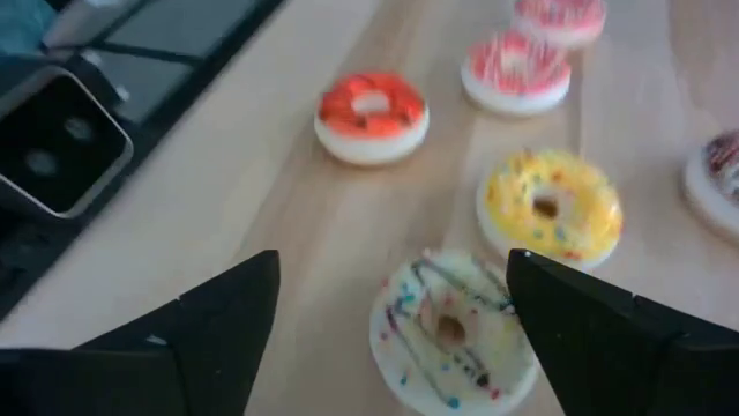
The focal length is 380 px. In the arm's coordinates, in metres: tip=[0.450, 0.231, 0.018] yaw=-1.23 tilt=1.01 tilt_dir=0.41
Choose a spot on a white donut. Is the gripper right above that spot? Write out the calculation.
White donut: pixel (453, 329)
Where the gripper would land: (404, 279)
Gap right in the picture: about 0.013 m
Gap up in the picture: about -0.015 m
Picture right, in the arm's axes = (cos(yaw), sin(yaw)) = (cos(-1.23), sin(-1.23)) = (0.334, -0.942)
Picture up, in the arm's axes = (-sin(yaw), cos(yaw)) = (0.942, 0.334)
Move = gap right * picture right + gap up * picture up = 0.013 * (0.334, -0.942) + (-0.015) * (0.942, 0.334) = (-0.010, -0.017) m
Target = tip + move = (0.450, 0.231) + (-0.010, -0.017) = (0.440, 0.214) m
Distance to move = sqrt((-0.010)^2 + (-0.017)^2) = 0.01972 m
Lined up (within 0.02 m)? 0.01972 < 0.02, so yes
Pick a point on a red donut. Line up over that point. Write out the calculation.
Red donut: pixel (371, 116)
Where the gripper would land: (404, 279)
Gap right in the picture: about -0.009 m
Gap up in the picture: about 0.072 m
Picture right, in the arm's axes = (cos(yaw), sin(yaw)) = (cos(-1.23), sin(-1.23)) = (0.334, -0.942)
Picture up, in the arm's axes = (-sin(yaw), cos(yaw)) = (0.942, 0.334)
Move = gap right * picture right + gap up * picture up = -0.009 * (0.334, -0.942) + 0.072 * (0.942, 0.334) = (0.065, 0.033) m
Target = tip + move = (0.450, 0.231) + (0.065, 0.033) = (0.515, 0.264) m
Distance to move = sqrt(0.065^2 + 0.033^2) = 0.073 m
Lined up before the move (within 0.02 m)? 0.073 >= 0.02, so no
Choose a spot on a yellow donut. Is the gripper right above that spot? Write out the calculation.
Yellow donut: pixel (550, 206)
Where the gripper would land: (404, 279)
Gap right in the picture: about 0.053 m
Gap up in the picture: about 0.029 m
Picture right, in the arm's axes = (cos(yaw), sin(yaw)) = (cos(-1.23), sin(-1.23)) = (0.334, -0.942)
Picture up, in the arm's axes = (-sin(yaw), cos(yaw)) = (0.942, 0.334)
Move = gap right * picture right + gap up * picture up = 0.053 * (0.334, -0.942) + 0.029 * (0.942, 0.334) = (0.045, -0.040) m
Target = tip + move = (0.450, 0.231) + (0.045, -0.040) = (0.495, 0.191) m
Distance to move = sqrt(0.045^2 + (-0.040)^2) = 0.060 m
Lined up (within 0.02 m)? 0.060 >= 0.02, so no
